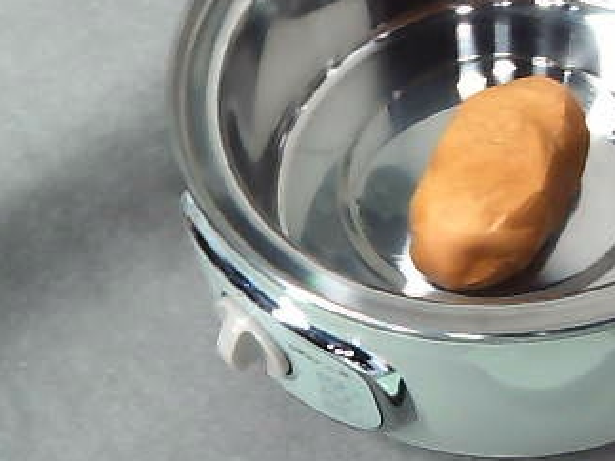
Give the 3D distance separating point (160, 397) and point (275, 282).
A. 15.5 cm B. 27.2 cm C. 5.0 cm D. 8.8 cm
A.

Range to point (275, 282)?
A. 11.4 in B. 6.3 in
A.

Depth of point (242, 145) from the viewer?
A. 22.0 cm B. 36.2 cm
B.

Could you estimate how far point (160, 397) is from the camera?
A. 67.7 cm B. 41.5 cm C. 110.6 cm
B.

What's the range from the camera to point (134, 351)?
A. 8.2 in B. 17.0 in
B.

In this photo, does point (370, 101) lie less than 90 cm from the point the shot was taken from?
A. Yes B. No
A.

